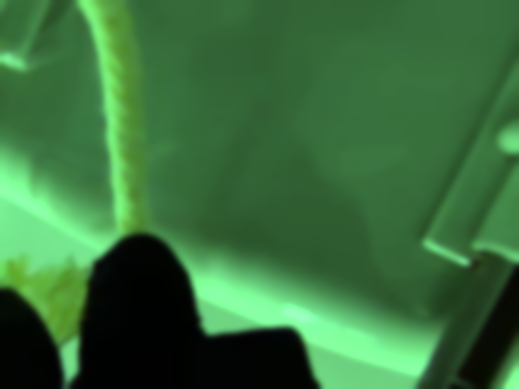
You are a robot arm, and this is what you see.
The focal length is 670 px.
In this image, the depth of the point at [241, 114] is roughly 12.1 centimeters.
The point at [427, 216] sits 12.2 centimeters from the camera.
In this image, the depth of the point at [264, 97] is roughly 12.2 centimeters.
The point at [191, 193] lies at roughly 12.0 centimeters from the camera.
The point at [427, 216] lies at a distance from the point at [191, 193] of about 4.1 centimeters.
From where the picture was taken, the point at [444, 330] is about 11.6 centimeters away.
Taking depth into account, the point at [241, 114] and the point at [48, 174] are 3.6 centimeters apart.
